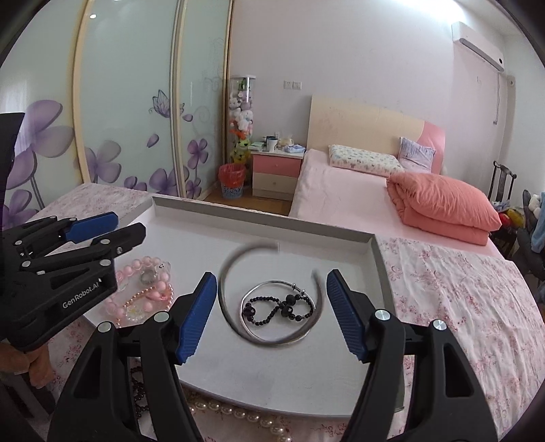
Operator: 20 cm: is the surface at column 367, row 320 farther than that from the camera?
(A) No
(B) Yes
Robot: (A)
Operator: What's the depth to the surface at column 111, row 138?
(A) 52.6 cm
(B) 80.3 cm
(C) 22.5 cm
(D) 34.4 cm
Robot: (B)
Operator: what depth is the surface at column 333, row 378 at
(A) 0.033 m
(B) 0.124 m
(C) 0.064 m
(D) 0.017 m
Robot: (B)
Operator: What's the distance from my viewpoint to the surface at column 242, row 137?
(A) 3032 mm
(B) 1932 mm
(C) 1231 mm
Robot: (B)
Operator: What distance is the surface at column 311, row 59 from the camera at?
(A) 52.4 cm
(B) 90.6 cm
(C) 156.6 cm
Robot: (C)
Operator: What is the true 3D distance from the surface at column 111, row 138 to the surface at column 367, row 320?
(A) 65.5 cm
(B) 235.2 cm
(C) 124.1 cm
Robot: (C)
